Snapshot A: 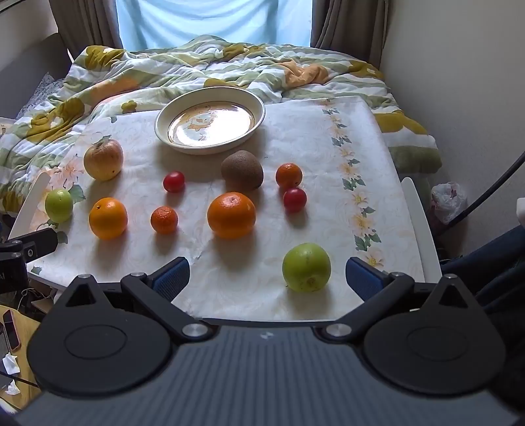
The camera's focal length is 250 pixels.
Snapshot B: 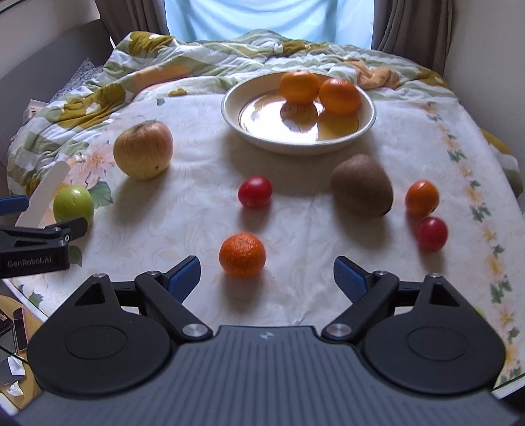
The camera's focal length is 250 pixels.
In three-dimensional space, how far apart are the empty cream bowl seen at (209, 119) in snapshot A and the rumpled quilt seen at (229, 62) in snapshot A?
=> Around 80.9 centimeters.
